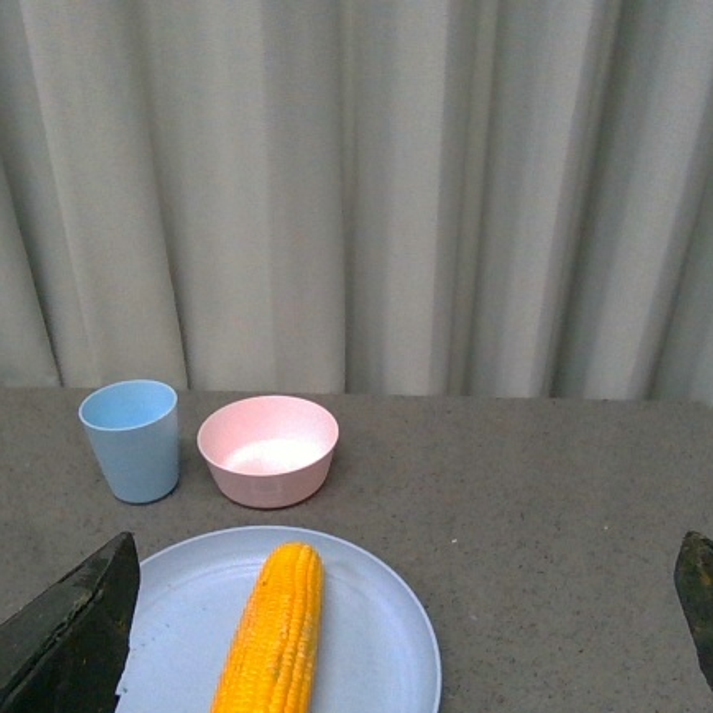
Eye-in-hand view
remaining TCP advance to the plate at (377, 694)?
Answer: 0.169 m
